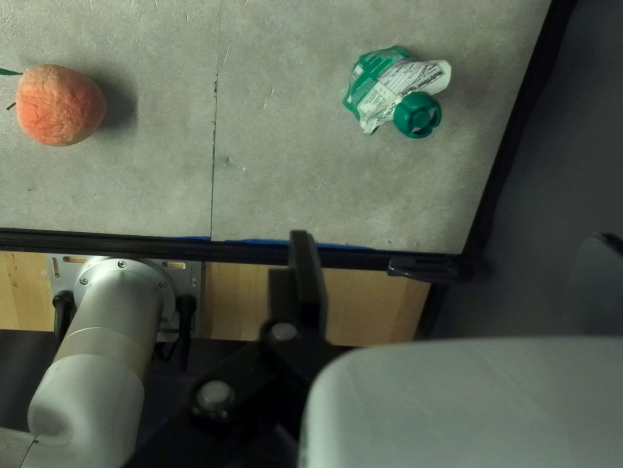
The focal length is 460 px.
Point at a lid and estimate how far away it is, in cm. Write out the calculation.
Position in the image: (417, 114)
Endpoints: (401, 100), (432, 128)
Size in the image = sqrt((432 - 401)^2 + (128 - 100)^2) = 42 px
Physical size: about 3.2 cm
Depth = focal length * physical size / size in the image = 460 * 3.2 / 42 = 35.0 cm
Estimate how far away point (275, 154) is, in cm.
50.0
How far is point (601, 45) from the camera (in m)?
0.41
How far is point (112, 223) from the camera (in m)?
0.54
